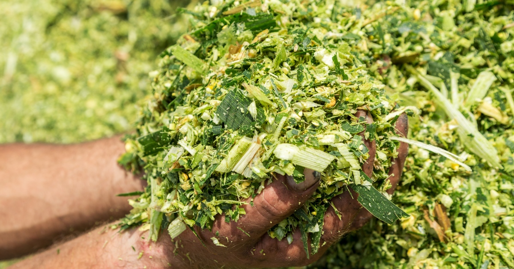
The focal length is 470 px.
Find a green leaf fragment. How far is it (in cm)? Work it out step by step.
Pixel: (378, 204)
Edges: (350, 184), (400, 218)
Size in the image = √((400 - 350)² + (218 - 184)²) = 60 px
True size ≈ 3.6 cm
Depth = focal length · true size / size in the image = 470 · 3.6 / 60 = 28.2 cm
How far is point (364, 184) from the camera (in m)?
0.277
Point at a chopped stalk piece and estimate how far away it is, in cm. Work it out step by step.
Pixel: (465, 127)
Edges: (418, 74), (500, 168)
Size in the image = √((500 - 418)² + (168 - 74)²) = 125 px
True size ≈ 8.7 cm
Depth = focal length · true size / size in the image = 470 · 8.7 / 125 = 32.7 cm
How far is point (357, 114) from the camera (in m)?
0.276
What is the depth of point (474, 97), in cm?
34.1
